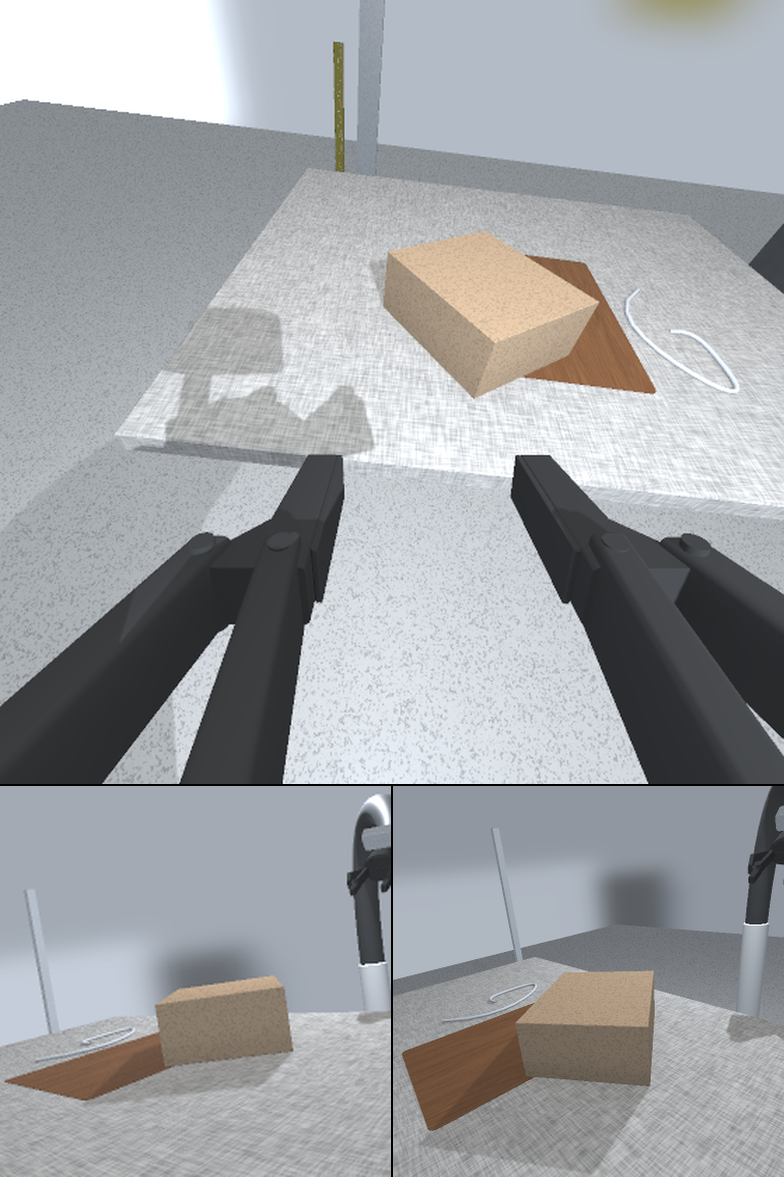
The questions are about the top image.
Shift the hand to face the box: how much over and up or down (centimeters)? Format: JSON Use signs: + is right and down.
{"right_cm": 8.9, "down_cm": -0.9}
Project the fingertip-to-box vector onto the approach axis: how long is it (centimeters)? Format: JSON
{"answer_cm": 32.0}
